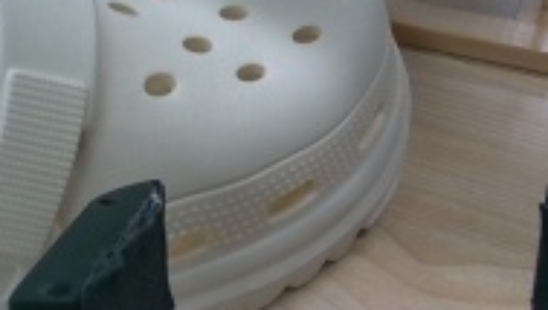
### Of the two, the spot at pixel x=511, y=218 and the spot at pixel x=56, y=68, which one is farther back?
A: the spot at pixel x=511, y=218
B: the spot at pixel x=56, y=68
A

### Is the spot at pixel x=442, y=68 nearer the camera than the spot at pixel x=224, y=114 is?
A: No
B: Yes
A

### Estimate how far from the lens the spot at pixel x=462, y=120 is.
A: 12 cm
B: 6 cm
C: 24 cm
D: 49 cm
C

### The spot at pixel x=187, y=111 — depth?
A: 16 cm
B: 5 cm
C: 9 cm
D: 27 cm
A

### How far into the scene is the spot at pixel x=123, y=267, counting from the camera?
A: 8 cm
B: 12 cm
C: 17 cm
A

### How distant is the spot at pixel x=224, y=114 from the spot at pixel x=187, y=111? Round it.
1 cm.

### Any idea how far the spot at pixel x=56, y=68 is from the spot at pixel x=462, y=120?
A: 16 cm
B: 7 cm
A

